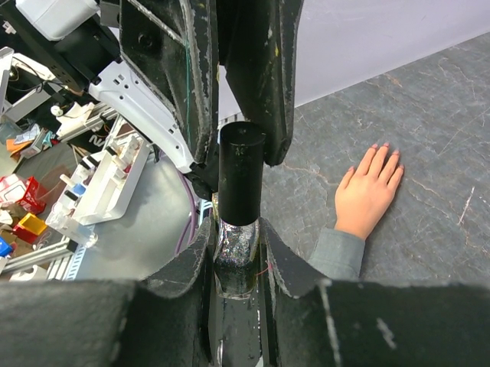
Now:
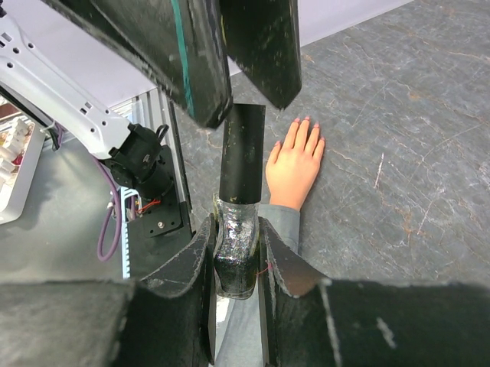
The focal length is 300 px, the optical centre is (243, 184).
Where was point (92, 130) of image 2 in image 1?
[177, 147]
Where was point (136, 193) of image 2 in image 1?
[212, 205]
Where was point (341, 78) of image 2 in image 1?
[432, 103]
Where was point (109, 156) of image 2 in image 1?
[190, 170]
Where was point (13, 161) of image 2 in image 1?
[124, 170]
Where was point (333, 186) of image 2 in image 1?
[407, 218]
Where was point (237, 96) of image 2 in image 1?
[317, 120]
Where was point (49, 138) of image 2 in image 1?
[152, 152]
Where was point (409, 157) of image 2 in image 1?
out of view
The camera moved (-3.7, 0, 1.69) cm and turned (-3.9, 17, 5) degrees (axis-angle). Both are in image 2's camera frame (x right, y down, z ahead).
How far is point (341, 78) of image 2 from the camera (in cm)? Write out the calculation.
Match in image 1: (432, 103)
Lens distortion: small
Corrected for the turn = (432, 103) rotated by (3.9, -17, -5) degrees = (320, 81)
Parallax in x = 320 - 341 = -21 px
Pixels from centre = 320 - 243 = 77 px
Depth = (focal length * move right - pixels from centre * move ahead) / parallax = (300 * (-3.7) - 77 * 1.69) / (-21) = (-1110 - 130.13) / (-21) = -1240.13 / (-21) = 59.1 cm
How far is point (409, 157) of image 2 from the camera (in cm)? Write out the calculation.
Match in image 1: out of view, so can't triangulate
Depth by eye ≈ 46.7 cm
